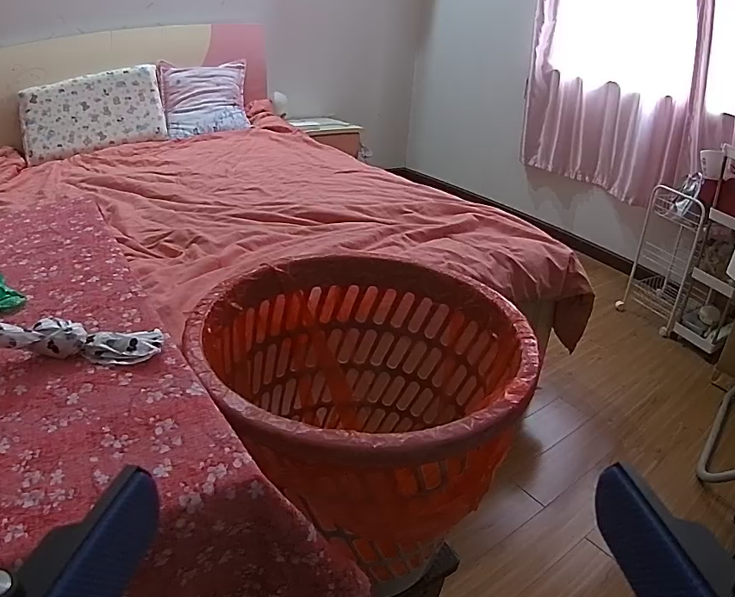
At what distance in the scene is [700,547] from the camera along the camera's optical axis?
70 mm

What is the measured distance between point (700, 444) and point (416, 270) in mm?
1340

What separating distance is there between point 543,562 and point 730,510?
1.948 feet

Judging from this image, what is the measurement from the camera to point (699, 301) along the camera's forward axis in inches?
72.37

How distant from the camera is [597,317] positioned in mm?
2011

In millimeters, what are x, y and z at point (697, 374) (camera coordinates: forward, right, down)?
(1670, 1216, 266)

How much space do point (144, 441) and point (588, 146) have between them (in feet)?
8.597

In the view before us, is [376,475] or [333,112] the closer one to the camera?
[376,475]

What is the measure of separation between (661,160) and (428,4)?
6.103 ft

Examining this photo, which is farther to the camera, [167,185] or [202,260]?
[167,185]

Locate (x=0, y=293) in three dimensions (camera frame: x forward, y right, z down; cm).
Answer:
(37.4, -31.3, -0.9)

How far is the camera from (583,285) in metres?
1.330

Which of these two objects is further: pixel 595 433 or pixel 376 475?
pixel 595 433

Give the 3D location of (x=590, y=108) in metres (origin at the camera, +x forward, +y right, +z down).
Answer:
(2.345, 1.094, -0.956)

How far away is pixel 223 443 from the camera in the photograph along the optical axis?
260 mm

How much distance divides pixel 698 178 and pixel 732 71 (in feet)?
1.825

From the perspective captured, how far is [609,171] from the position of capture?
2343mm

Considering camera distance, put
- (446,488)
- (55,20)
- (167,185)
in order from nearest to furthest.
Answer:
(446,488) < (167,185) < (55,20)

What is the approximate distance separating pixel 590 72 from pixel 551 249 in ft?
5.054

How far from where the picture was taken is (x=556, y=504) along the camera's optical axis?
3.783 ft

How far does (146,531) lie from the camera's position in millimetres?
96

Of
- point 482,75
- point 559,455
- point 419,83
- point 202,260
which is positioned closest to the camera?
point 202,260

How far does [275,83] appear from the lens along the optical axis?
9.205 feet
